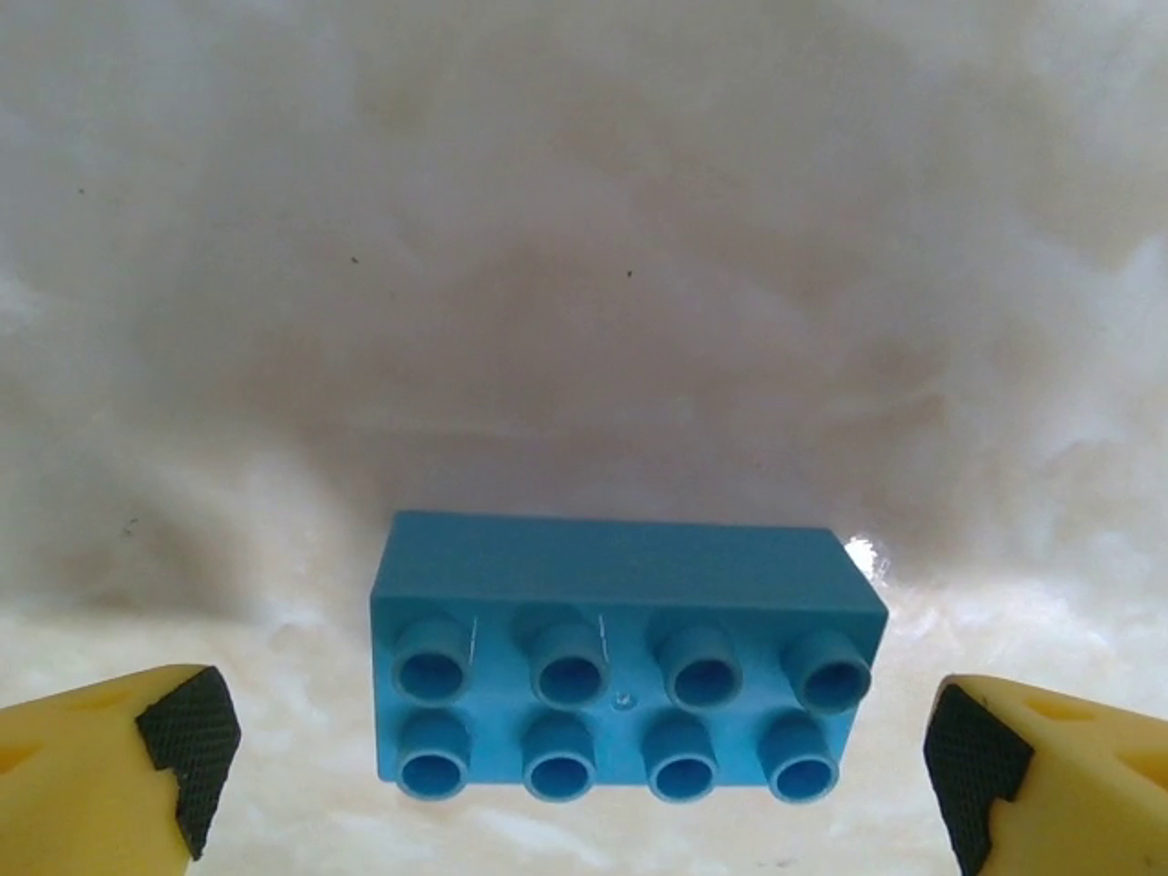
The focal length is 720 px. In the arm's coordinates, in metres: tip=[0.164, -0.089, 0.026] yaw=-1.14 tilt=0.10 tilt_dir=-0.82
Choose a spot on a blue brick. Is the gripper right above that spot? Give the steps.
Blue brick: at (557, 657)
Where the gripper would land: (578, 706)
Error right in the image: about -0.003 m
Error up in the image: about 0.013 m
Image right, in the arm's axes = (cos(yaw), sin(yaw)) = (cos(-1.14), sin(-1.14)) = (0.418, -0.909)
Image up, in the arm's axes = (-sin(yaw), cos(yaw)) = (0.909, 0.418)
Move = error right * image right + error up * image up = -0.003 * (0.418, -0.909) + 0.013 * (0.909, 0.418) = (0.011, 0.008) m
New position = tip + move = (0.164, -0.089) + (0.011, 0.008) = (0.175, -0.081) m
Length of the move = sqrt(0.011^2 + 0.008^2) = 0.014 m
Lined up (within 0.02 m)? 0.014 < 0.02, so yes
